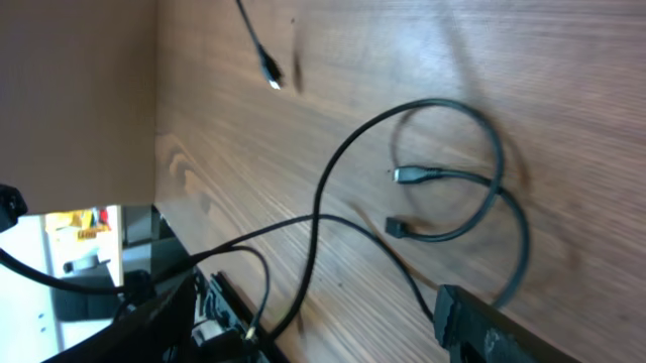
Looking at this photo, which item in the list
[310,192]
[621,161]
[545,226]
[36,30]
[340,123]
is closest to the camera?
[621,161]

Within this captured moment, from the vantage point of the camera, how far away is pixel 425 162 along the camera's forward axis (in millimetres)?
272

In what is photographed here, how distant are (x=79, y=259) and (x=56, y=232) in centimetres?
21.9

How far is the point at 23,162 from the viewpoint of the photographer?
671 mm

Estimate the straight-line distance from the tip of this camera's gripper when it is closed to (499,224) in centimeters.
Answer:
18.9

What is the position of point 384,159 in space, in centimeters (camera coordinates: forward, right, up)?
(30.3, 5.9, 1.9)

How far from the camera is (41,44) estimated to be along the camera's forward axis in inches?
24.32

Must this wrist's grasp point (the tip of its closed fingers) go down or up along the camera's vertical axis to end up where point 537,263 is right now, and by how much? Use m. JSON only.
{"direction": "down", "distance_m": 0.021}

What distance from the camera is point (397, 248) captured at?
0.302m

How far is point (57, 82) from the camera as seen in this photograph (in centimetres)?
65.4

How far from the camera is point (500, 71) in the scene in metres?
0.222

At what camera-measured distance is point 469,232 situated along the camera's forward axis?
250mm

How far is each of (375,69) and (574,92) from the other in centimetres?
15.4

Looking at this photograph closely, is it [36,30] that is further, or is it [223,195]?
[36,30]

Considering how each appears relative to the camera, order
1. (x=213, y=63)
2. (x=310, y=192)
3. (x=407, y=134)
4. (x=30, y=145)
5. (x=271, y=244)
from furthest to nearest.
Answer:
(x=30, y=145), (x=213, y=63), (x=271, y=244), (x=310, y=192), (x=407, y=134)

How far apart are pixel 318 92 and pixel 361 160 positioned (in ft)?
0.313

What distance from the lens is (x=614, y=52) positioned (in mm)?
179

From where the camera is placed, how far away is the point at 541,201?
8.35 inches

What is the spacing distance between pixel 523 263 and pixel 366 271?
5.81 inches

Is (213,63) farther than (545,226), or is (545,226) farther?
(213,63)

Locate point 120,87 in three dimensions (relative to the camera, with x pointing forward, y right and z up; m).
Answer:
(0.727, -0.446, 0.210)

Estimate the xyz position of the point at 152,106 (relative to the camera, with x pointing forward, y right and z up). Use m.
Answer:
(0.785, -0.402, 0.180)

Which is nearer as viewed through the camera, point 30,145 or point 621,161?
point 621,161

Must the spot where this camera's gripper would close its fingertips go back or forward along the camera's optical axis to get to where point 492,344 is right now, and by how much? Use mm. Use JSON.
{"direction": "back", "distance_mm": 26}

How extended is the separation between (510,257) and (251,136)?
13.92 inches

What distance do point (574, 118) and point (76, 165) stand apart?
890mm

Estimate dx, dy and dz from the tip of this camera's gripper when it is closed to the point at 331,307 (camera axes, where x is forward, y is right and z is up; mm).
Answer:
(286, 14, -112)
